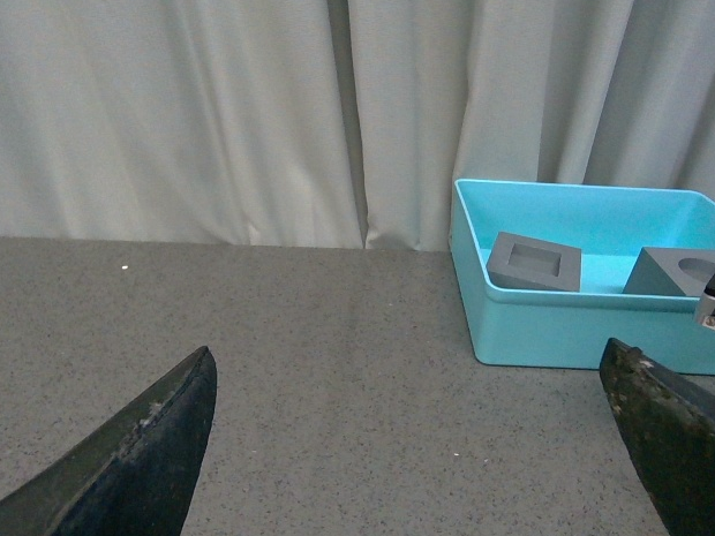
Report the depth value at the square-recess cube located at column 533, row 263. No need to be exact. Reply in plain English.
The depth of the square-recess cube located at column 533, row 263 is 49 centimetres.

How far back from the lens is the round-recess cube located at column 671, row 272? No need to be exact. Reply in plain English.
The depth of the round-recess cube located at column 671, row 272 is 47 centimetres.

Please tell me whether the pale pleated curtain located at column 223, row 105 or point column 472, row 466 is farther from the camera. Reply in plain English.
Between the pale pleated curtain located at column 223, row 105 and point column 472, row 466, the object deeper in the scene is the pale pleated curtain located at column 223, row 105.

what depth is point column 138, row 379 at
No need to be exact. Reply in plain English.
Point column 138, row 379 sits 44 centimetres from the camera.

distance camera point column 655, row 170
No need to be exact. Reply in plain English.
Point column 655, row 170 sits 61 centimetres from the camera.

